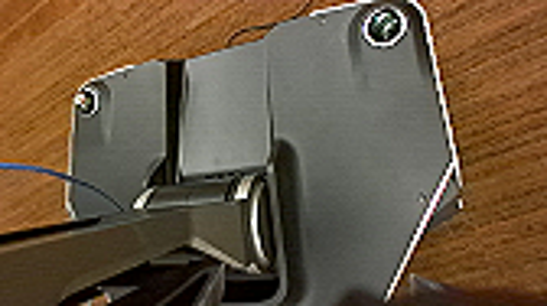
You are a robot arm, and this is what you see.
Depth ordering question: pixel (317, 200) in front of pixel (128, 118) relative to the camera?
Yes
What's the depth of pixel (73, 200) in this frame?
About 55.9 centimetres
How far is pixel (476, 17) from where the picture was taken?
About 57.1 centimetres
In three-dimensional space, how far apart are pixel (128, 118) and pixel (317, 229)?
About 38.9 centimetres
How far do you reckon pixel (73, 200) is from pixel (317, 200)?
About 46.8 centimetres
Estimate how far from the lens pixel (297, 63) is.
About 43.8 centimetres
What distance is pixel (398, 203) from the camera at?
About 38.8 centimetres
